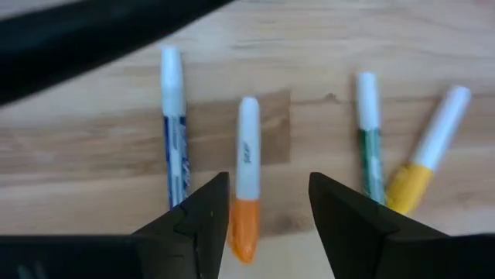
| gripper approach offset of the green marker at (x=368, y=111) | 0.03 metres |
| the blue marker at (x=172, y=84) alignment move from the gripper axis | left: 0.04 metres, up: 0.04 metres |
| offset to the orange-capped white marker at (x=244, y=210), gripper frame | left: 0.01 metres, down: 0.02 metres, forward: 0.01 metres |
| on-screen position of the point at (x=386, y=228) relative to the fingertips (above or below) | below |
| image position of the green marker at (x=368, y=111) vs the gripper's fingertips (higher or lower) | higher |
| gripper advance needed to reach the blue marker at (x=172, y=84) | 0.02 metres |
